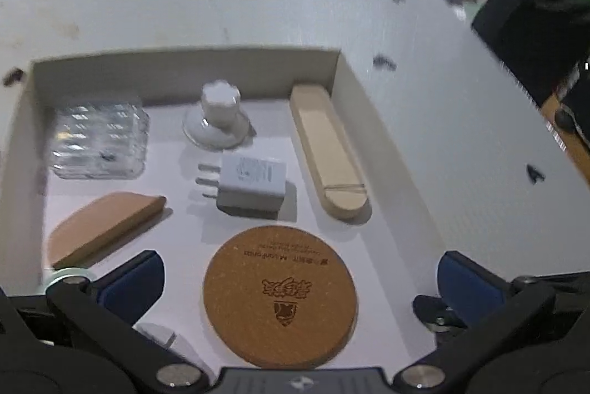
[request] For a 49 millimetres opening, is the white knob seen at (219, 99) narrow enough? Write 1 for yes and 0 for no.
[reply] 1
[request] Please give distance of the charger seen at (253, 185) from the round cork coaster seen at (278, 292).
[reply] 75 millimetres
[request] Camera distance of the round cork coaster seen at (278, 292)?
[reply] 249 millimetres
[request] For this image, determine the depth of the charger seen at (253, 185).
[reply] 280 millimetres
